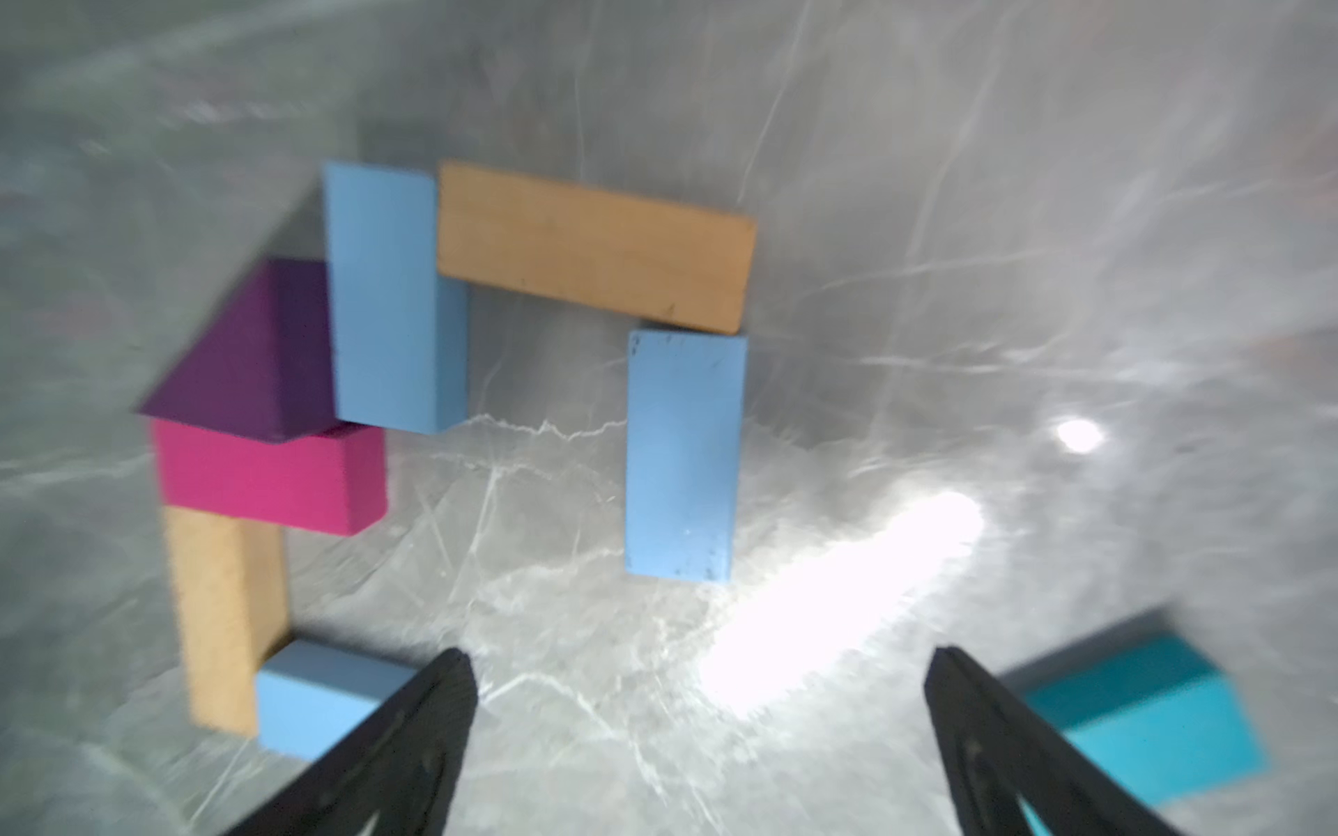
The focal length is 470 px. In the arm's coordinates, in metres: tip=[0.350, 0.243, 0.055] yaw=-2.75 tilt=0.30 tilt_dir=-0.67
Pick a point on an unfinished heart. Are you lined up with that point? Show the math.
Unfinished heart: at (595, 246)
Spot straight below the gripper: (697, 591)
Error right in the image ~ -0.025 m
Error up in the image ~ 0.082 m
Image right, in the arm's axes = (cos(yaw), sin(yaw)) = (cos(-2.75), sin(-2.75)) = (-0.924, -0.382)
Image up, in the arm's axes = (-sin(yaw), cos(yaw)) = (0.382, -0.924)
Move = error right * image right + error up * image up = -0.025 * (-0.924, -0.382) + 0.082 * (0.382, -0.924) = (0.054, -0.066) m
Goal = tip + move = (0.350, 0.243) + (0.054, -0.066) = (0.404, 0.177) m
Distance to move = sqrt(0.054**2 + (-0.066)**2) = 0.085 m
Lined up (within 0.02 m)? 0.085 >= 0.02, so no
